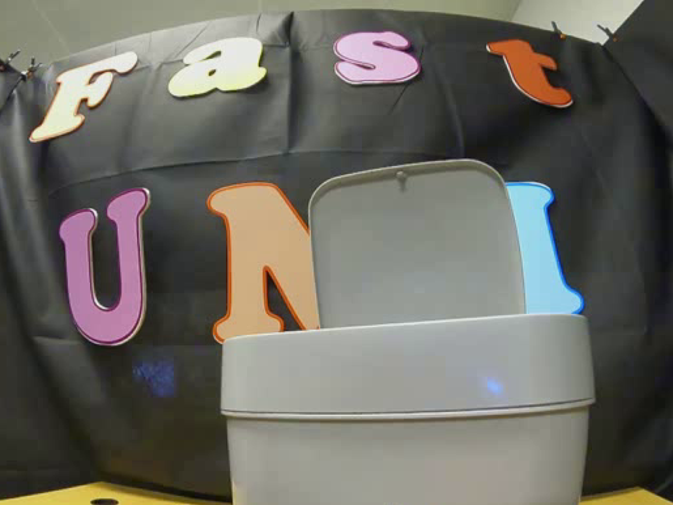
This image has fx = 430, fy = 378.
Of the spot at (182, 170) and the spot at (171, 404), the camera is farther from the spot at (182, 170).
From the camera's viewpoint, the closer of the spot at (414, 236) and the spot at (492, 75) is the spot at (414, 236).
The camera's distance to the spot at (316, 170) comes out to 72.8 centimeters.
